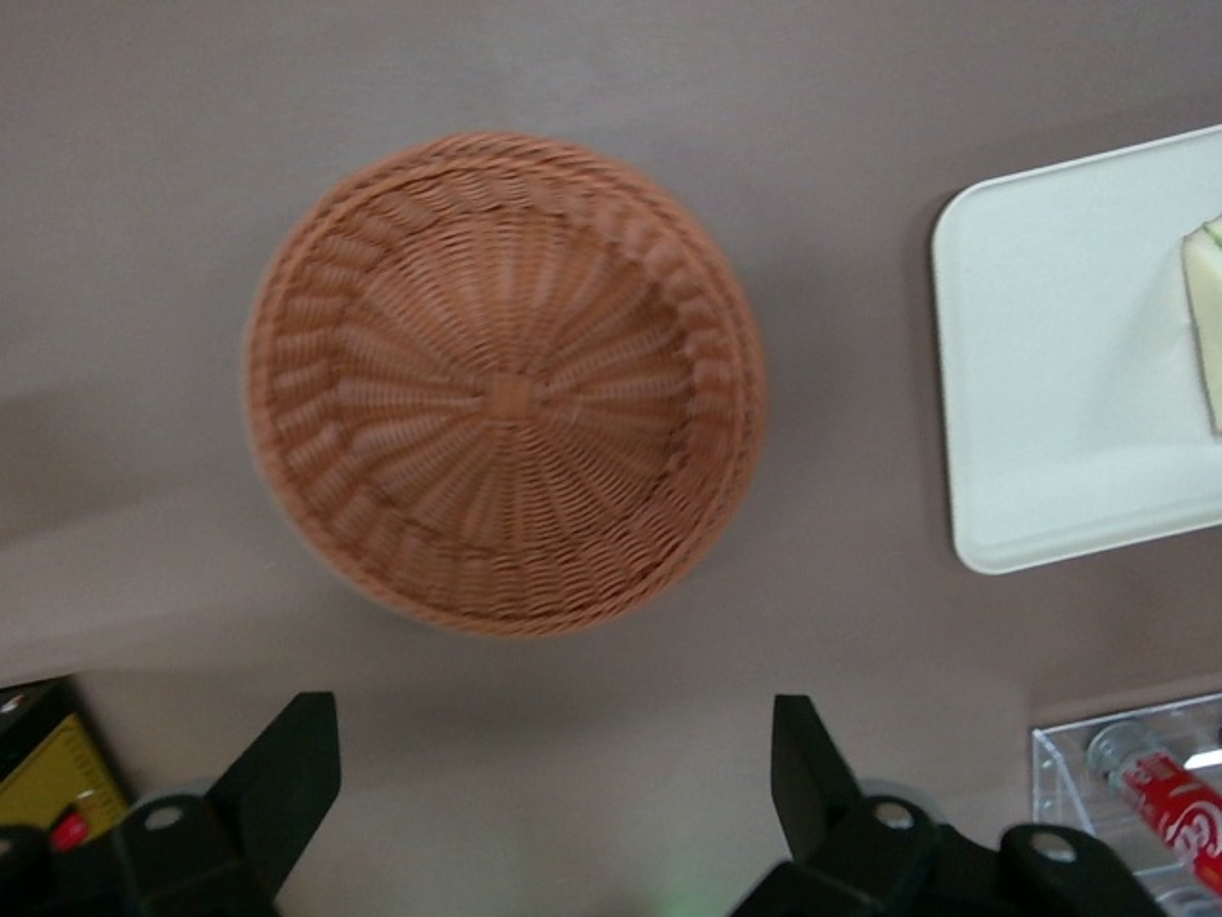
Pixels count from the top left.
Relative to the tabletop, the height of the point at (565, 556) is 0.7 inches.
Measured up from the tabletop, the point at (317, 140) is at 0.0 inches.
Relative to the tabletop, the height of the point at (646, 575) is 2.0 inches.
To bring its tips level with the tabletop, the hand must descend 12.9 inches.
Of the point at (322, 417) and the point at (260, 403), the point at (260, 403) is higher.
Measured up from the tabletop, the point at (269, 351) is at 2.1 inches.
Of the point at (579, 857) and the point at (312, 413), the point at (579, 857) is lower.
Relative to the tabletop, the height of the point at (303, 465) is 1.7 inches.
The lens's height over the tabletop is 18.2 inches.
